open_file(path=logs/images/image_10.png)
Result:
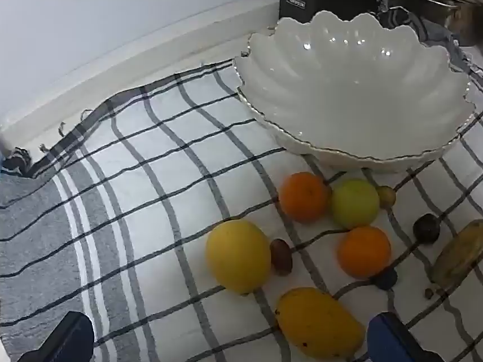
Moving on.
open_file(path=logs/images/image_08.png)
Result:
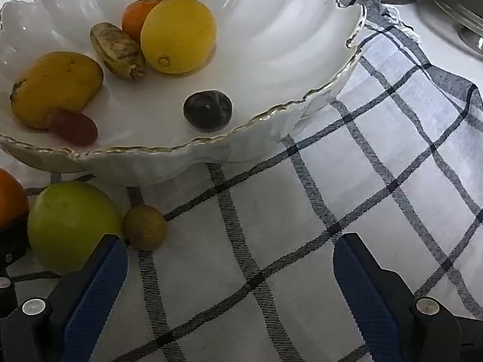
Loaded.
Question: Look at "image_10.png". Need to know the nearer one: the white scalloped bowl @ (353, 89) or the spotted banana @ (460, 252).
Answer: spotted banana

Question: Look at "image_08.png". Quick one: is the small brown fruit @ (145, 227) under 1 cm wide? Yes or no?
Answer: no

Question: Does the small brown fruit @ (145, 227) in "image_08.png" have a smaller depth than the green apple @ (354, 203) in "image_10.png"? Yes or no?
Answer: yes

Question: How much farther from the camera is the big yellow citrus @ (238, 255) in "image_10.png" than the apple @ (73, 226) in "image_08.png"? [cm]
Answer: 14.3

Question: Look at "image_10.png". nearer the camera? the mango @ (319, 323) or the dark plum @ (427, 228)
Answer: mango

